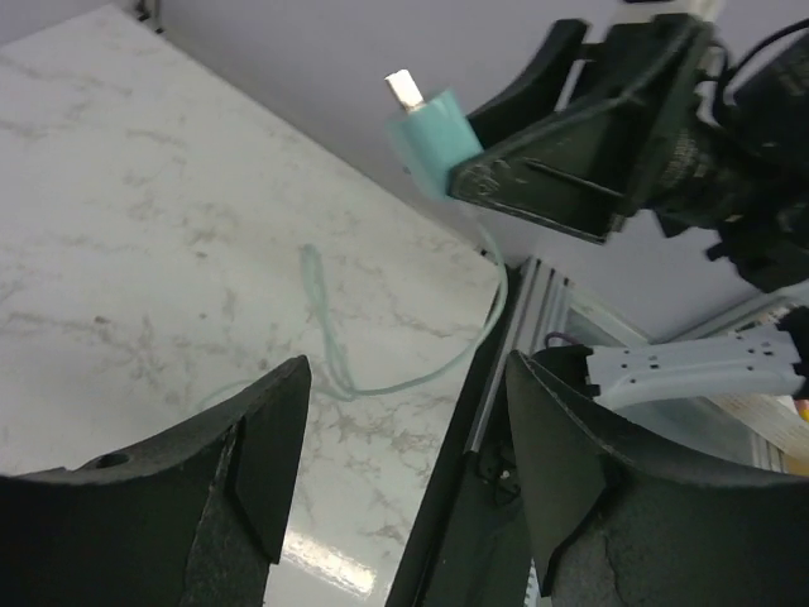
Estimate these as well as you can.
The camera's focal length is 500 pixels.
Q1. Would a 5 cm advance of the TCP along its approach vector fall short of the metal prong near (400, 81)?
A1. yes

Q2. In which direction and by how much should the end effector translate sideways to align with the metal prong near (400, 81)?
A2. left by 0.3 cm

